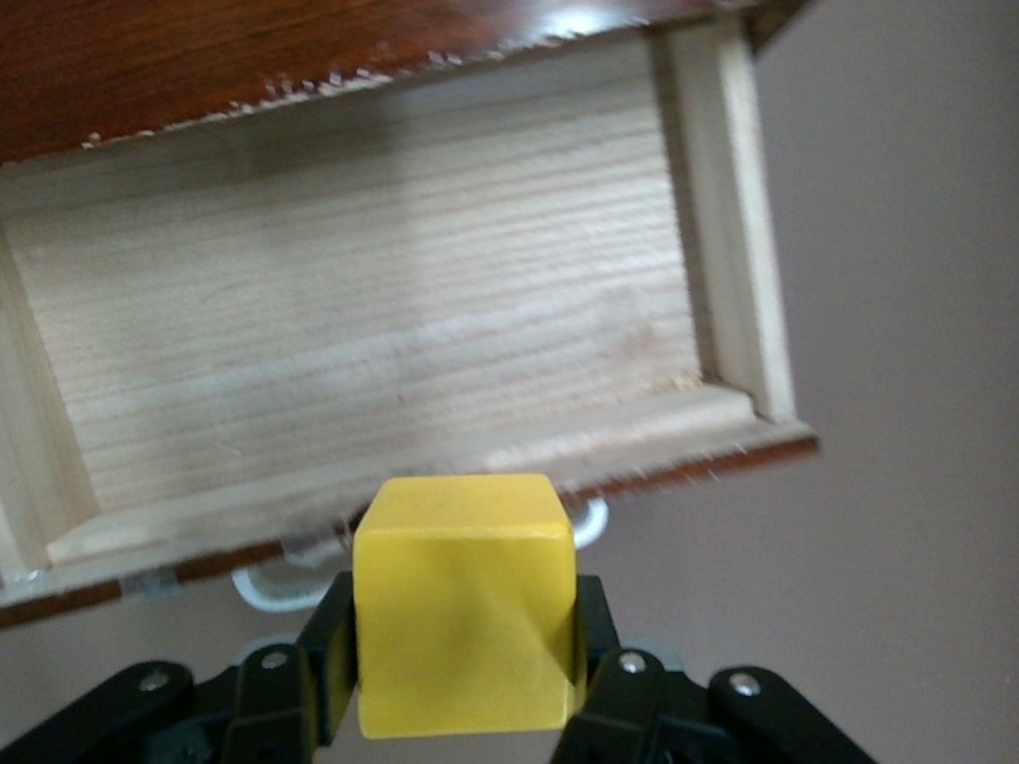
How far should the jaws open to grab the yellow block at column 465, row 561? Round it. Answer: Probably around 0.05 m.
